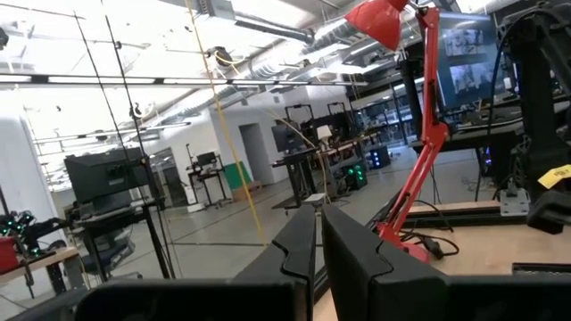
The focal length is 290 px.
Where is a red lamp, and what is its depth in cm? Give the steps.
Location: (373, 17)
Edges: (347, 14), (400, 25)
Apparent size = sqrt((400 - 347)^2 + (25 - 14)^2) = 54 px
True size ≈ 10.2 cm
Distance = focal length * true size / apparent size = 290 * 10.2 / 54 = 54.8 cm
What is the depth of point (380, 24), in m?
0.54
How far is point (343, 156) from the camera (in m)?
5.39
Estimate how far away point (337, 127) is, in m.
5.36
